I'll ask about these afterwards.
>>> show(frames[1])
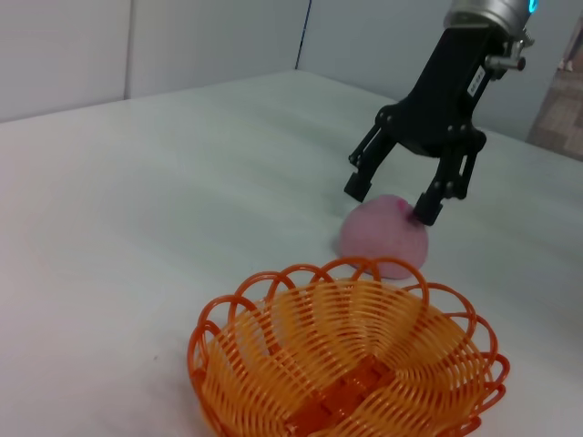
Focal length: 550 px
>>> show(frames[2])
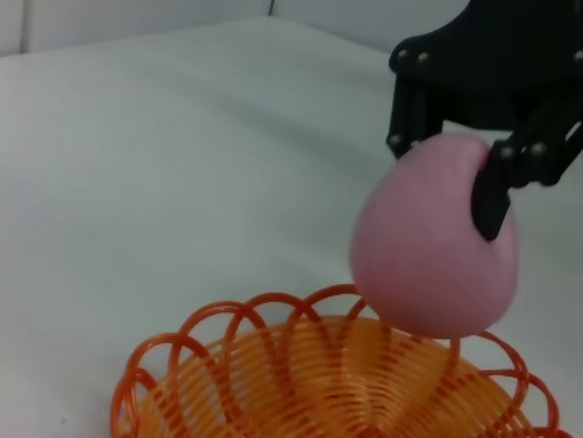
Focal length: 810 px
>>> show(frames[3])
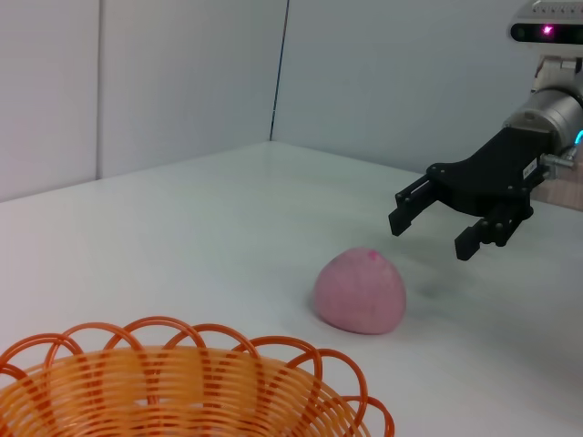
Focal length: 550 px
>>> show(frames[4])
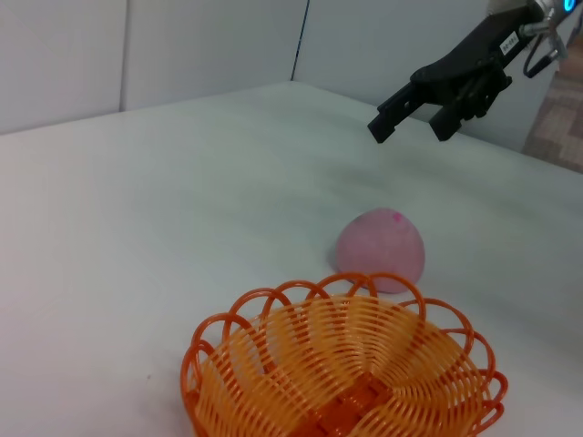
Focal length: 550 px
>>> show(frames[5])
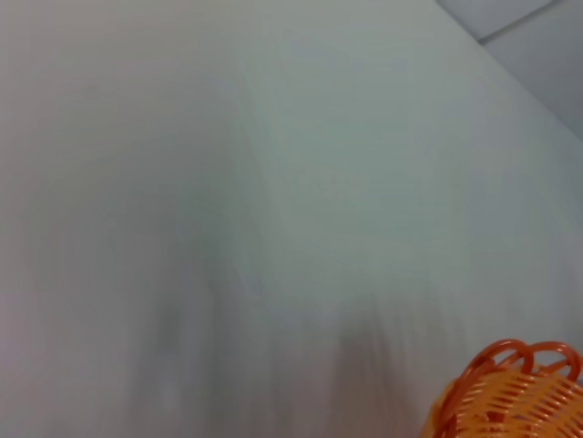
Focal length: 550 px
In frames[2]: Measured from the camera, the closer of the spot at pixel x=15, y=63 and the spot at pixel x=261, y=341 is the spot at pixel x=261, y=341.
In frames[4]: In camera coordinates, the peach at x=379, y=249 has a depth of 357 millimetres.
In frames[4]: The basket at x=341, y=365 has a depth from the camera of 289 millimetres.
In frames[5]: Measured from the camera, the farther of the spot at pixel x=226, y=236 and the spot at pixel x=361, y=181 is the spot at pixel x=361, y=181.
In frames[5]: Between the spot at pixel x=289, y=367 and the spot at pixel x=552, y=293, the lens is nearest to the spot at pixel x=289, y=367.
